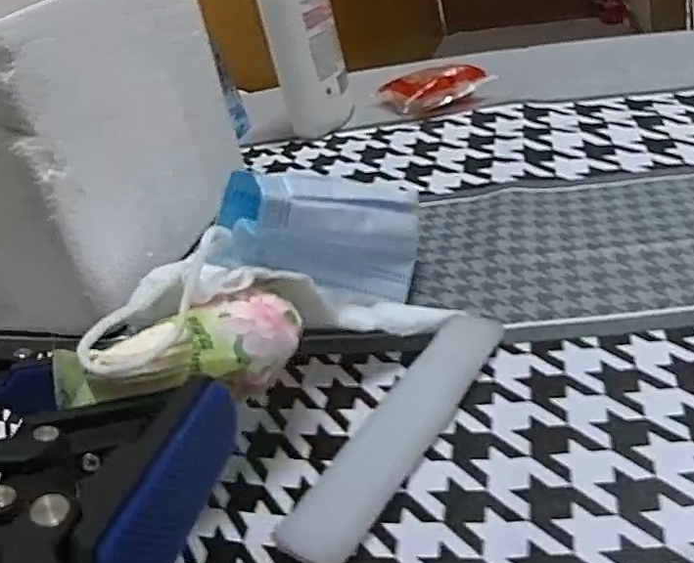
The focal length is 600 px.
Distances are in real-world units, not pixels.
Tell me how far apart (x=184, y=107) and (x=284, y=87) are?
0.111 meters

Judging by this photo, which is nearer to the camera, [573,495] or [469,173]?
[573,495]

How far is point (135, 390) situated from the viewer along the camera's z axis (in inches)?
6.55

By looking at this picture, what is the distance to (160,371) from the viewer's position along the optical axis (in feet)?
0.546

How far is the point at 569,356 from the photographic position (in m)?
0.199

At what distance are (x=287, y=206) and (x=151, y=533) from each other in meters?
0.129

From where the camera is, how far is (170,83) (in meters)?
0.328

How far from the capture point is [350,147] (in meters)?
0.415

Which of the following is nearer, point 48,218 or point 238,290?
point 238,290

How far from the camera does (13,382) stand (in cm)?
16.5

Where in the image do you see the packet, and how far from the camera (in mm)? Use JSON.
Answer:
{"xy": [208, 336], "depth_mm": 174}

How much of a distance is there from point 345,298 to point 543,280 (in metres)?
0.084

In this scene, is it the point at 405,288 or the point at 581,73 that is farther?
the point at 581,73

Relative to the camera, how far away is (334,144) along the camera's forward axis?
433 mm

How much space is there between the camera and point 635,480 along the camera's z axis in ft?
0.495

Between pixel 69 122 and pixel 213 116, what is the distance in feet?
0.413

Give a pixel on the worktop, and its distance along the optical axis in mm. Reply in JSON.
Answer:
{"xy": [677, 325], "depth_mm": 193}

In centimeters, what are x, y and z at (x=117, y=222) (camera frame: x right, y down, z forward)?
(-11.8, -2.7, 29.1)

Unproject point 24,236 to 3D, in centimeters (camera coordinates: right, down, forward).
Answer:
(-16.2, -1.7, 26.7)
